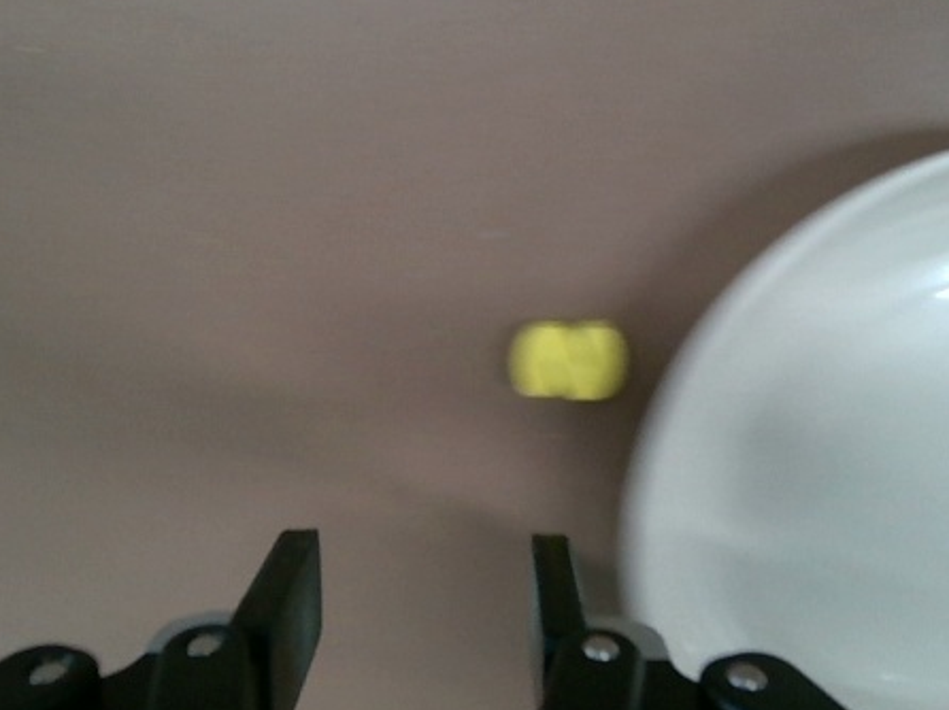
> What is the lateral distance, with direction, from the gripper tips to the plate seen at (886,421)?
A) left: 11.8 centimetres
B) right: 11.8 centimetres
B
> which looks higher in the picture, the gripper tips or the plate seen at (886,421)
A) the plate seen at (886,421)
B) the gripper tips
A
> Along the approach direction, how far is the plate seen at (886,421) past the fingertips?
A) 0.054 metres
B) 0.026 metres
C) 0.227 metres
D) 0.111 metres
A
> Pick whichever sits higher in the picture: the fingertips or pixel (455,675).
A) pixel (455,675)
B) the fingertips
B
